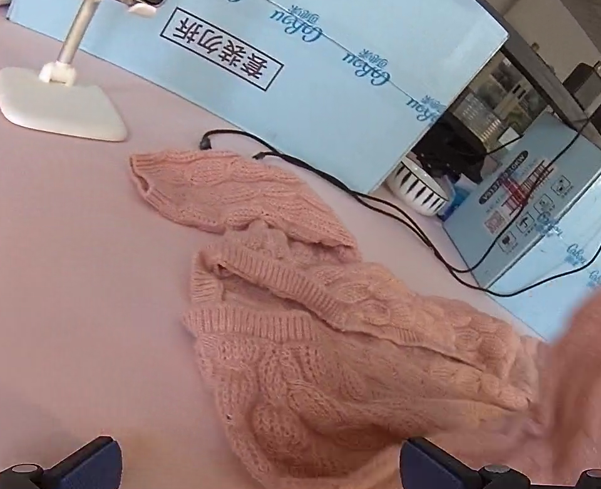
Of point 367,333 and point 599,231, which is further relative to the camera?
point 599,231

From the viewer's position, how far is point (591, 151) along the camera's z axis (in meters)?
0.554

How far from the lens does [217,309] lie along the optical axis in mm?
219

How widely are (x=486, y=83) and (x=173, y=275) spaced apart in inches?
159.46

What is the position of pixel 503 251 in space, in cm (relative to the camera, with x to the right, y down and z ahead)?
(29.1, 0.0, 62.9)

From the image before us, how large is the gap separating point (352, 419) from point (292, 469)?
3.7 centimetres

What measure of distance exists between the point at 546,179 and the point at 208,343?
23.07 inches

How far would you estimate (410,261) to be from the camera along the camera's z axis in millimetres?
515

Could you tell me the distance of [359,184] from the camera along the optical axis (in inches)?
21.43

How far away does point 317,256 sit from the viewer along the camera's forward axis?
0.323 m

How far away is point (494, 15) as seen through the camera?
1.642 ft

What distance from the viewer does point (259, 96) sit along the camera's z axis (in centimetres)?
47.9

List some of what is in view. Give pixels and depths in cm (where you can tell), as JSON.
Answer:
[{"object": "pink cable-knit sweater", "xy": [324, 335]}, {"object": "white stand", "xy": [61, 103], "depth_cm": 29.7}]

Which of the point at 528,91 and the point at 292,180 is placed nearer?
the point at 292,180

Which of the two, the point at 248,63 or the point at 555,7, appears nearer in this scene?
the point at 248,63

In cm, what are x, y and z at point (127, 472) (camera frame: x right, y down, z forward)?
(-6.0, 7.8, 14.1)

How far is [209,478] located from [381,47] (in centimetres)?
43.7

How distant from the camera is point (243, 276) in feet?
0.833
